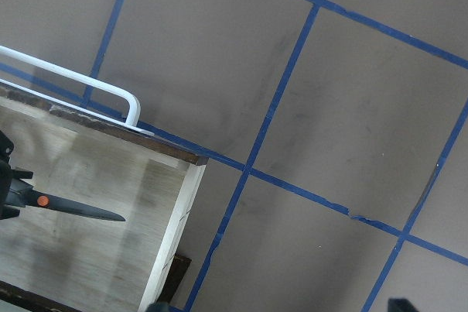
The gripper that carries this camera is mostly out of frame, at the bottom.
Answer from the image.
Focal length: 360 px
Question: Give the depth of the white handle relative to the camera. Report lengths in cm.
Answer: Roughly 35.2 centimeters

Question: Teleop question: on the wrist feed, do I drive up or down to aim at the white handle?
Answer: Up

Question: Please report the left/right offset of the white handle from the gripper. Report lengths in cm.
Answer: Left 12.5 centimeters

